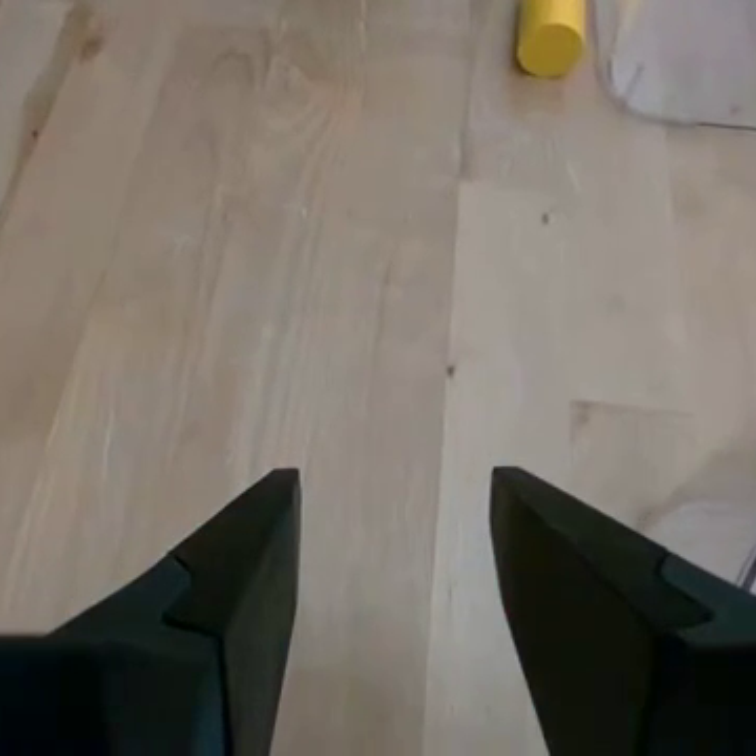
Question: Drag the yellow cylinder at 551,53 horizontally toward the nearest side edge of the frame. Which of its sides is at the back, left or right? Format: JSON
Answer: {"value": "left"}

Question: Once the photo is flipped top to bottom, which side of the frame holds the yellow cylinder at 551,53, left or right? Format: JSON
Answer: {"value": "right"}

